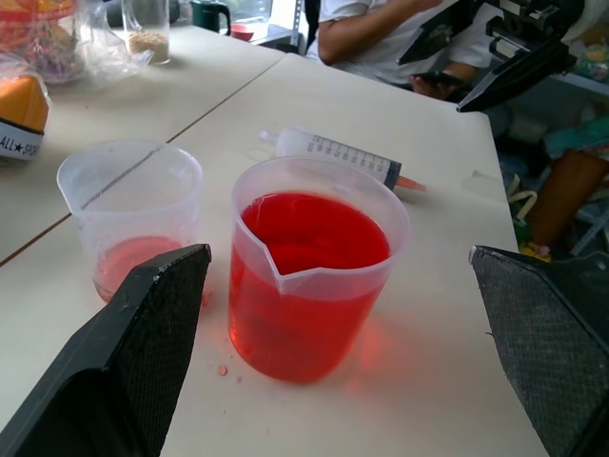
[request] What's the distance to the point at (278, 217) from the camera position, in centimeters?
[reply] 23.3 centimeters
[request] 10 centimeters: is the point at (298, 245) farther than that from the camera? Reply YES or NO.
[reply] YES
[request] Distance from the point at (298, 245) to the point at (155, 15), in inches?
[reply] 18.4 inches
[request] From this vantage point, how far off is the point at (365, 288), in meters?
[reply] 0.181 meters
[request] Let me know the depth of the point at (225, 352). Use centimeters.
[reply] 23.3 centimeters
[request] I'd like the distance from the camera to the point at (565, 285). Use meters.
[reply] 0.068 meters
